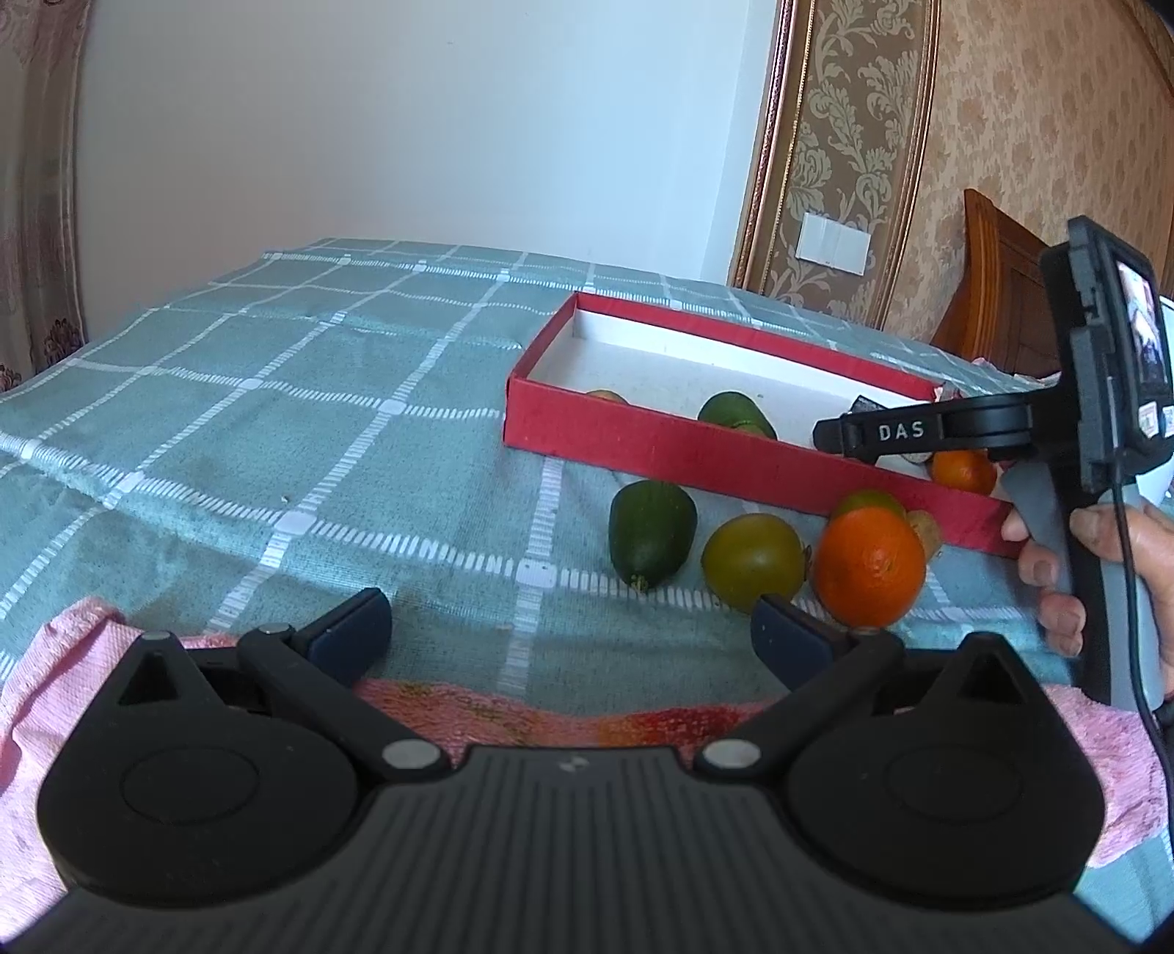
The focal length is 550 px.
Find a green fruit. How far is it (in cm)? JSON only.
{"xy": [654, 514], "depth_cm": 18.2}
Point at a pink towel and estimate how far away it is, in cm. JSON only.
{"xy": [450, 717], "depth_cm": 11.9}
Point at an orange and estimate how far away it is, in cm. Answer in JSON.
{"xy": [870, 558], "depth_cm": 16.2}
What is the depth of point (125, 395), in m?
0.238
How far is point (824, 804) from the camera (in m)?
0.047
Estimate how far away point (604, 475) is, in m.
0.246
